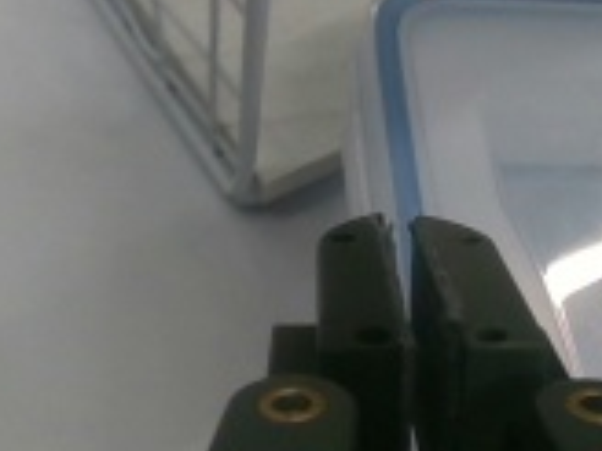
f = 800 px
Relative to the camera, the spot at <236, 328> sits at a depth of 19.1 centimetres.
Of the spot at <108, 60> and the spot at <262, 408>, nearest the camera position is the spot at <262, 408>.
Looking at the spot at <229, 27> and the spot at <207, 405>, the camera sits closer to the spot at <207, 405>.
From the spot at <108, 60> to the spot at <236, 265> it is 7.1 centimetres.
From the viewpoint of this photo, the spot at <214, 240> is 20.3 centimetres away.
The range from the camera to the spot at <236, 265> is 20.0 centimetres.
